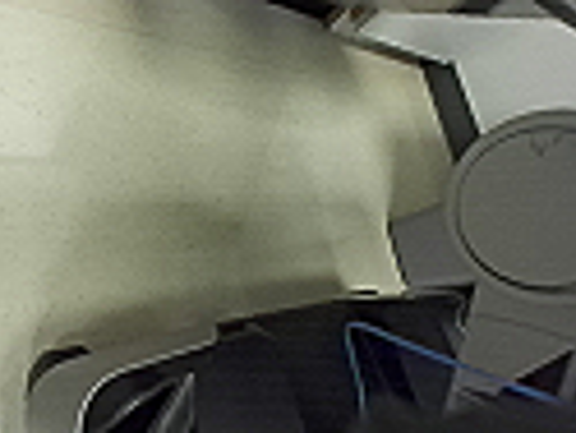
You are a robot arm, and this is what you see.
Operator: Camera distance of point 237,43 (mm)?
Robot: It's 989 millimeters away.
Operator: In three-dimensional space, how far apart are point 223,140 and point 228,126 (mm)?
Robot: Just about 40 millimeters.
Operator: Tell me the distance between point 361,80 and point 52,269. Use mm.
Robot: approx 1022 millimeters
